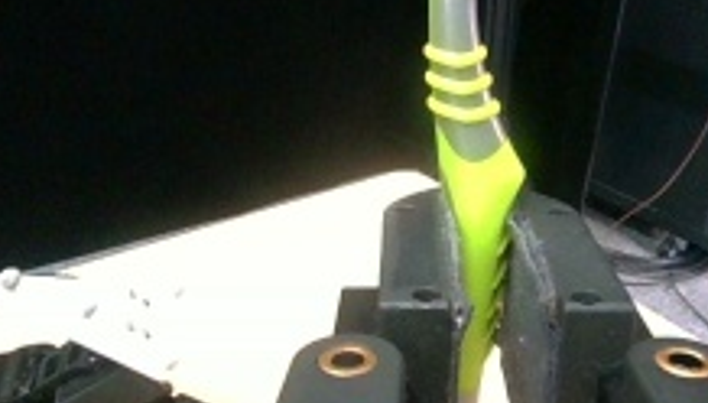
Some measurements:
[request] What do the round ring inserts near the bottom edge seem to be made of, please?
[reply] They seem to be made of a copper-coloured metal.
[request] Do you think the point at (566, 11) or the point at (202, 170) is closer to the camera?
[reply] The point at (202, 170).
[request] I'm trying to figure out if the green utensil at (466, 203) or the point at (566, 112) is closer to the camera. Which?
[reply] The green utensil at (466, 203).
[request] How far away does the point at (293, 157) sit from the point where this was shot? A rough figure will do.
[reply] About 4 ft.
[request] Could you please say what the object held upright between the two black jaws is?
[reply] It appears to be a green and grey toothbrush.
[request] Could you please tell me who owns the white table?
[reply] Sorry, I can't tell from the photo.
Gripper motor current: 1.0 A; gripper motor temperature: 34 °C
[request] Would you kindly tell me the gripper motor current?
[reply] It is 1.0 A.
